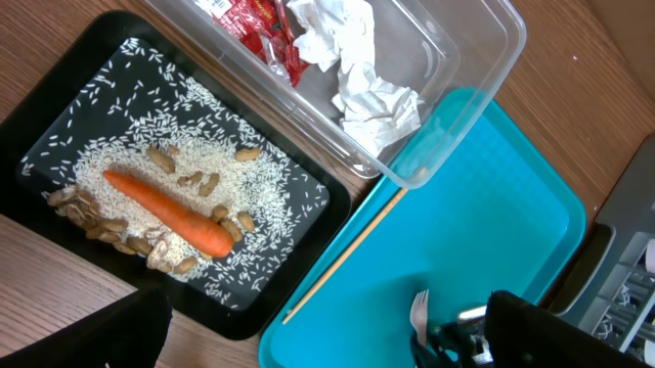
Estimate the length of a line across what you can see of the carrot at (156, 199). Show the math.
True span ≈ 12.5 cm
Opposite edges: (116, 171), (229, 252)
Apparent span = √((229 − 116)² + (252 − 171)²) = 139 px
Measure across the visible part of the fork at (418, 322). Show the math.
True span ≈ 6.4 cm
Opposite edges: (418, 341), (419, 292)
Apparent span = √((419 − 418)² + (341 − 292)²) = 49 px
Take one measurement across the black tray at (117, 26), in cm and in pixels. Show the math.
True span ≈ 28.9 cm
Opposite edges: (37, 87), (288, 295)
Apparent span = √((288 − 37)² + (295 − 87)²) = 326 px
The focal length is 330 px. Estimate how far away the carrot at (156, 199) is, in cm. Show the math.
Distance from the camera = focal length × true span / apparent span = 330 × 12.5 / 139 = 29.7 cm
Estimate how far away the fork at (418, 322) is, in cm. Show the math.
Distance from the camera = focal length × true span / apparent span = 330 × 6.4 / 49 = 43.1 cm
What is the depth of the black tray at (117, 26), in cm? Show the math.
Distance from the camera = focal length × true span / apparent span = 330 × 28.9 / 326 = 29.3 cm
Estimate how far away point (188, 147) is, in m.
0.32
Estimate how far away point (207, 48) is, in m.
0.31
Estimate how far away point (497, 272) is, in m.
0.45
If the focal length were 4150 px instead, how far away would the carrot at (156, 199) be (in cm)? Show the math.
Distance from the camera = focal length × true span / apparent span = 4150 × 12.5 / 139 = 373.2 cm
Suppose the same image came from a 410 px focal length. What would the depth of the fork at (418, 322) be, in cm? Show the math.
Distance from the camera = focal length × true span / apparent span = 410 × 6.4 / 49 = 53.6 cm
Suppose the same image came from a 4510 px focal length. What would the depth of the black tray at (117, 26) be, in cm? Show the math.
Distance from the camera = focal length × true span / apparent span = 4510 × 28.9 / 326 = 399.8 cm
